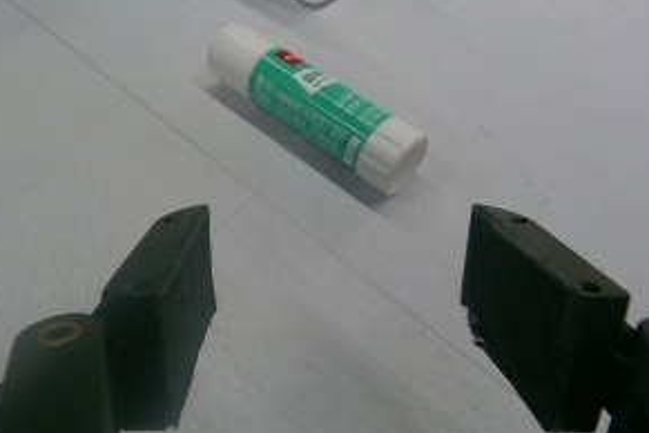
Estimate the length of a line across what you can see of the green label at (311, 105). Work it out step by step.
Real size ≈ 2.2 cm
Edges: (296, 128), (330, 78)
Size in pixels = sqrt((330 - 296)^2 + (128 - 78)^2) = 60 px
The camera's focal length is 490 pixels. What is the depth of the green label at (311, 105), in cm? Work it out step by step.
Distance = focal length * real size / size in pixels = 490 * 2.2 / 60 = 18.0 cm
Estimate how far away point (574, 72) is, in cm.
22.1
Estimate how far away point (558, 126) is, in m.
0.203
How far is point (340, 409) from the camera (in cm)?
14.3
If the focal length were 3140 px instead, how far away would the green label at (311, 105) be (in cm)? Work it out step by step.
Distance = focal length * real size / size in pixels = 3140 * 2.2 / 60 = 115.1 cm
